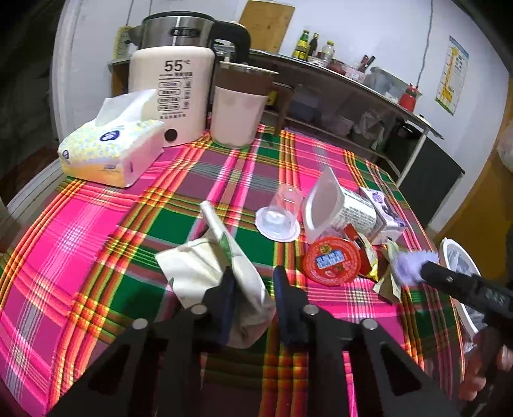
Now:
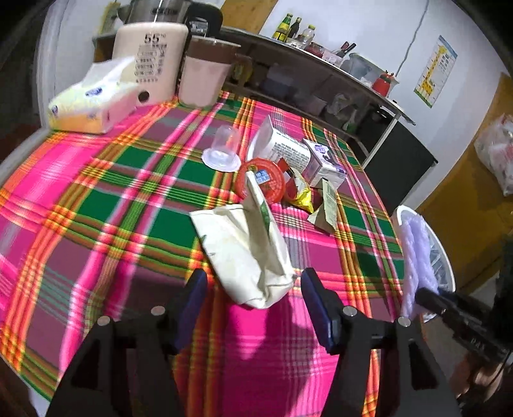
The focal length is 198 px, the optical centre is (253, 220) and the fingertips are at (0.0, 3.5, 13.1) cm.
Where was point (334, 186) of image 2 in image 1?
[393, 239]
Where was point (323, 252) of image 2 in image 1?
[387, 324]
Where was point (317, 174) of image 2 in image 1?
[380, 233]
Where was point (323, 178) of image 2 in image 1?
[387, 237]
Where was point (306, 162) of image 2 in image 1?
[373, 224]
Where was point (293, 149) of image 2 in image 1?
[360, 211]
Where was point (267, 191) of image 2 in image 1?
[339, 272]
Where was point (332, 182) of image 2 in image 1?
[393, 237]
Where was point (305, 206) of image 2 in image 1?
[372, 275]
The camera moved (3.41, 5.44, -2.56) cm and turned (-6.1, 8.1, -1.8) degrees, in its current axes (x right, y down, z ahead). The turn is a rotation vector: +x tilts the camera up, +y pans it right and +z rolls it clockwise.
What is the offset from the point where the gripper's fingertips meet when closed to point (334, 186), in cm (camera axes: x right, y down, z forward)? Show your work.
Same point in image 1: (393, 239)
Lens distortion: too large to triangulate
Depth by eye ≈ 25.8 cm
Right of the camera ≈ 11.4 cm
Down from the camera ≈ -4.8 cm
From the fingertips = (right, down, depth) − fingertips = (11.4, -4.8, 25.8) − (0.0, 3.5, 13.1) = (11.4, -8.3, 12.7) cm
If I closed now, would that point be between the fingertips? no
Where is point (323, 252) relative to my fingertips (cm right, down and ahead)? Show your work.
Same point in image 1: (387, 324)
Lens distortion: too large to triangulate
Depth by eye ≈ 18.4 cm
Right of the camera ≈ 6.8 cm
Down from the camera ≈ 3.1 cm
From the fingertips = (right, down, depth) − fingertips = (6.8, 3.1, 18.4) − (0.0, 3.5, 13.1) = (6.8, -0.4, 5.3) cm
If I closed now, would that point be between the fingertips? no
